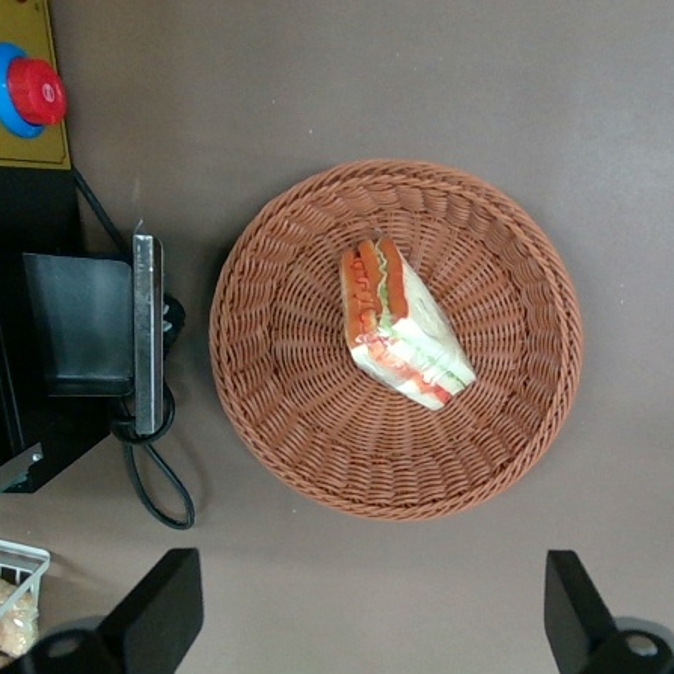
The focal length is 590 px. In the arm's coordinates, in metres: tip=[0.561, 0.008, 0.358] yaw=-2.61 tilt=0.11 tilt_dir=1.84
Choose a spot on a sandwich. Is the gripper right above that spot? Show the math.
Sandwich: pixel (403, 343)
Going straight down, the gripper lands at: (410, 355)
Gap right in the picture ≈ -0.005 m
Gap up in the picture ≈ 0.010 m
Picture right, in the arm's axes = (cos(yaw), sin(yaw)) = (cos(-2.61), sin(-2.61)) = (-0.862, -0.507)
Picture up, in the arm's axes = (-sin(yaw), cos(yaw)) = (0.507, -0.862)
Move = gap right · picture right + gap up · picture up = -0.005 · (-0.862, -0.507) + 0.010 · (0.507, -0.862) = (0.009, -0.006) m
Goal = tip + move = (0.561, 0.008) + (0.009, -0.006) = (0.570, 0.002) m
Distance to move = √(0.009² + (-0.006)²) = 0.011 m
Lined up (within 0.02 m)? 0.011 < 0.02, so yes
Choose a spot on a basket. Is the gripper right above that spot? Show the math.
Basket: pixel (338, 436)
Going straight down, the gripper lands at: (410, 355)
Gap right in the picture ≈ -0.071 m
Gap up in the picture ≈ -0.103 m
Picture right, in the arm's axes = (cos(yaw), sin(yaw)) = (cos(-2.61), sin(-2.61)) = (-0.862, -0.507)
Picture up, in the arm's axes = (-sin(yaw), cos(yaw)) = (0.507, -0.862)
Move = gap right · picture right + gap up · picture up = -0.071 · (-0.862, -0.507) + (-0.103) · (0.507, -0.862) = (0.009, 0.125) m
Goal = tip + move = (0.561, 0.008) + (0.009, 0.125) = (0.570, 0.133) m
Distance to move = √(0.009² + 0.125²) = 0.125 m
Lined up (within 0.02 m)? 0.125 ≥ 0.02, so no
